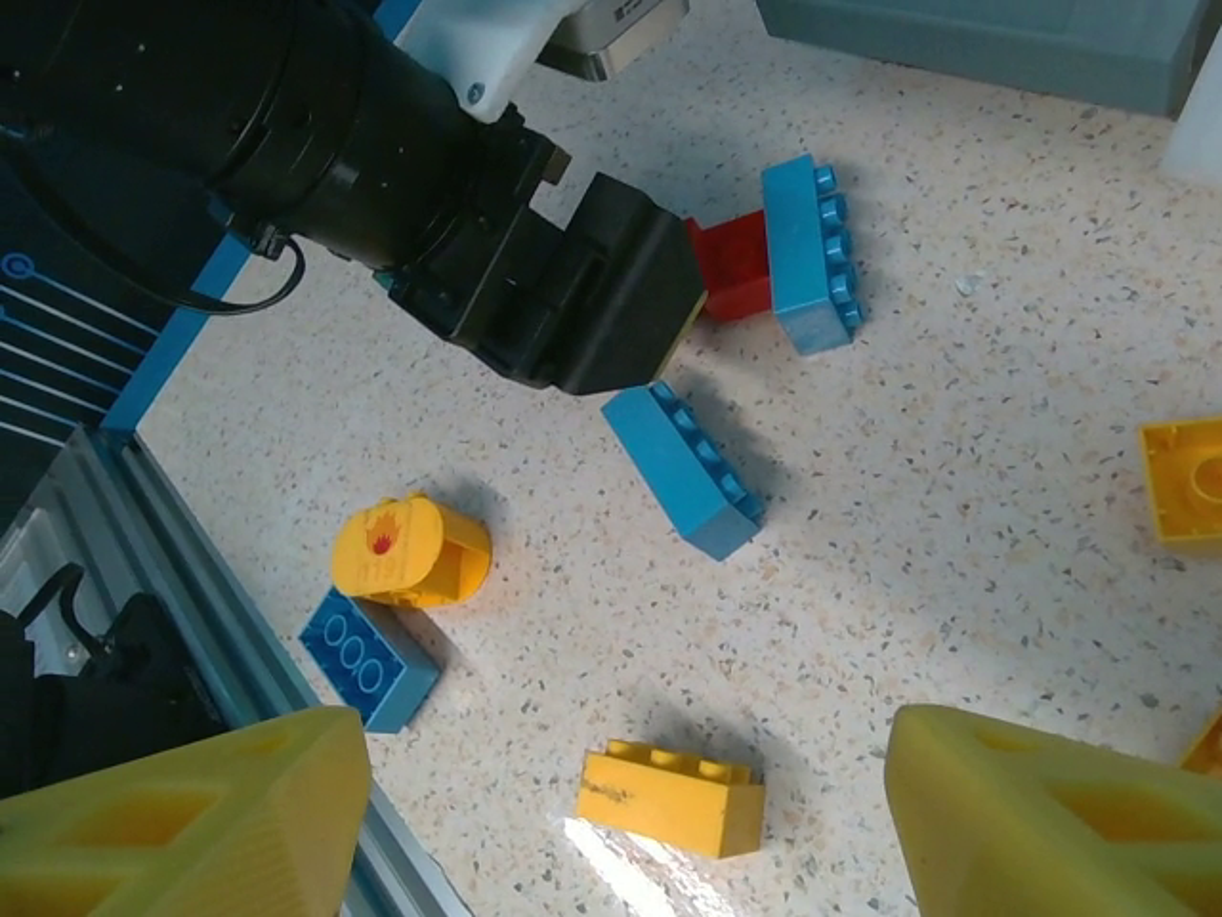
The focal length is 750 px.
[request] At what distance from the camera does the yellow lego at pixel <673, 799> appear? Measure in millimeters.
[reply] 212 mm.
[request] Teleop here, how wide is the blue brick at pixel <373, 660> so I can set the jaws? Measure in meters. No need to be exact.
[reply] 0.04 m.
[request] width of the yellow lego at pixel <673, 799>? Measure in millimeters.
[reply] 25 mm.
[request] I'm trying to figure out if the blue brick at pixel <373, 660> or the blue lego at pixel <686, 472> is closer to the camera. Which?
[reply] The blue lego.
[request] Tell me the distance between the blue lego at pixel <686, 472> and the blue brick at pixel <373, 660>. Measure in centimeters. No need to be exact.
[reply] 15 cm.
